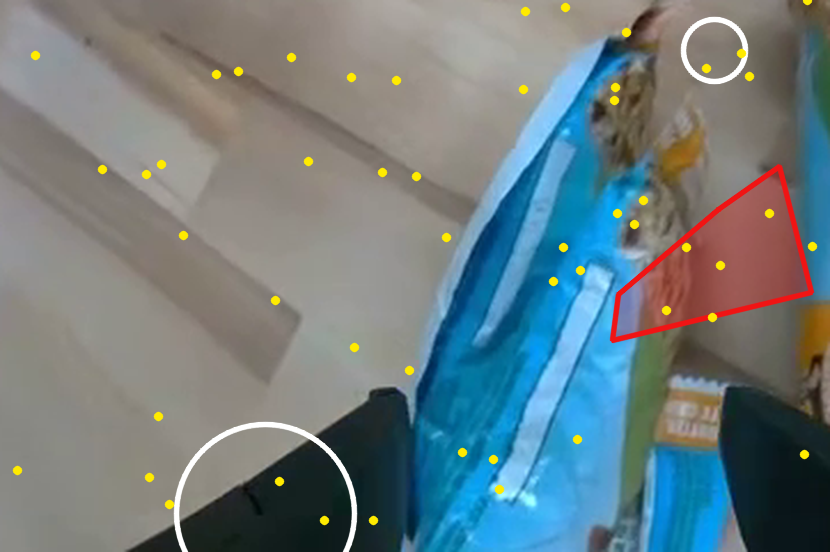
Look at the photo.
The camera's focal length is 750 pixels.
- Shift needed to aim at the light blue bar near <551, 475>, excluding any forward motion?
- left by 0.1 inches; down by 0.8 inches
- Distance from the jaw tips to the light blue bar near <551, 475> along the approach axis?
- 0.7 inches
